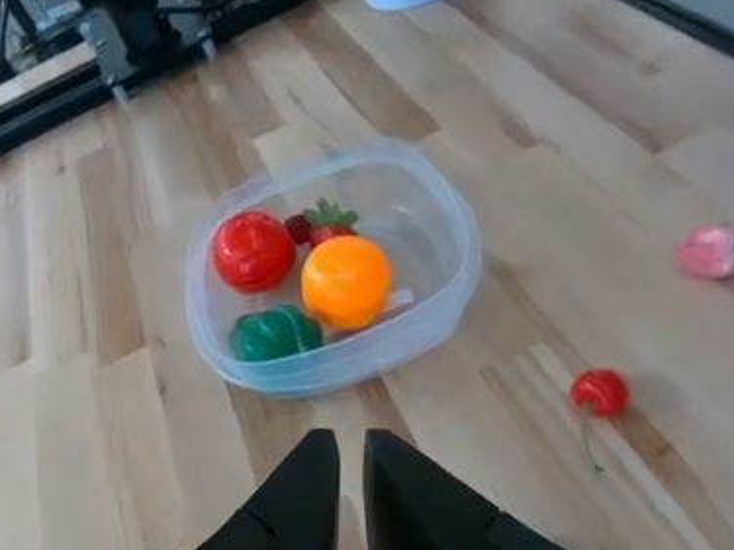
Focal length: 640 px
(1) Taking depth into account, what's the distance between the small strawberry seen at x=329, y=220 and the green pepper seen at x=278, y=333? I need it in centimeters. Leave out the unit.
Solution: 10.5
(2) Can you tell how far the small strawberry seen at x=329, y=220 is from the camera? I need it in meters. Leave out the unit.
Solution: 0.420
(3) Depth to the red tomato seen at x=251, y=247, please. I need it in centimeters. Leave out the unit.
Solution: 39.9
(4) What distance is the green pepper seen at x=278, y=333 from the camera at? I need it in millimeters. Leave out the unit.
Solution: 356
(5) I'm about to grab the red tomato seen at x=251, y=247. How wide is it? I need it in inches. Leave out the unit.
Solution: 2.0
